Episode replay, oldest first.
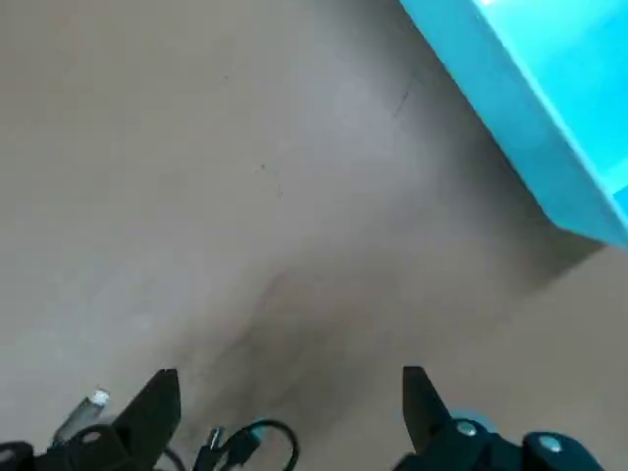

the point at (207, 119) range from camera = 31.4 centimetres
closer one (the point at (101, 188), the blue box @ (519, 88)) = the blue box @ (519, 88)
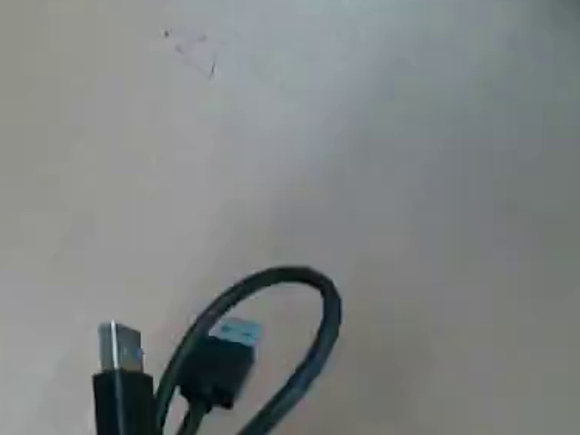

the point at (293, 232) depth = 29.3 centimetres
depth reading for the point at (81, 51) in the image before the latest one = 31.4 centimetres
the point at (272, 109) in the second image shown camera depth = 29.2 centimetres
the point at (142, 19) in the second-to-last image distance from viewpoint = 30.9 centimetres
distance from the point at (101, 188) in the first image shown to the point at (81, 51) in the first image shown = 11.4 centimetres
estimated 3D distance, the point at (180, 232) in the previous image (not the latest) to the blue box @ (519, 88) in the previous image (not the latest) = 27.0 centimetres
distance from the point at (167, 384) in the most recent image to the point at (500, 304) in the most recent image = 18.3 centimetres
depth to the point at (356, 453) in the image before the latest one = 33.5 centimetres
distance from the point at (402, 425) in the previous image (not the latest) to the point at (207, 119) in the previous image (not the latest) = 31.1 centimetres
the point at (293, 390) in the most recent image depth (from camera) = 28.2 centimetres
